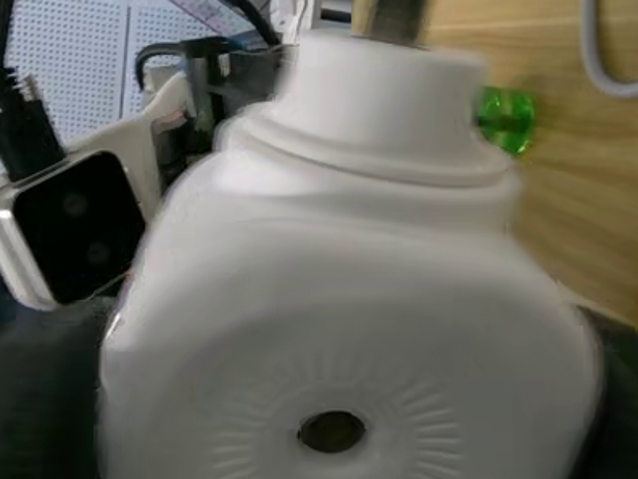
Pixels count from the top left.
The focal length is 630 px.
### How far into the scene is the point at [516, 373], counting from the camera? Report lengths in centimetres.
That's 7.3 centimetres.

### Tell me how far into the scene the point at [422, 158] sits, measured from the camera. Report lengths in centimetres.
Somewhere near 7.0 centimetres.

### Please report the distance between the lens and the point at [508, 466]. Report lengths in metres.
Maybe 0.078 metres.

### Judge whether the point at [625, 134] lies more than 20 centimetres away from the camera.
yes

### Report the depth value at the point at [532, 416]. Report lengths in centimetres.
Depth: 7.5 centimetres.

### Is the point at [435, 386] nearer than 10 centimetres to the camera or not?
yes

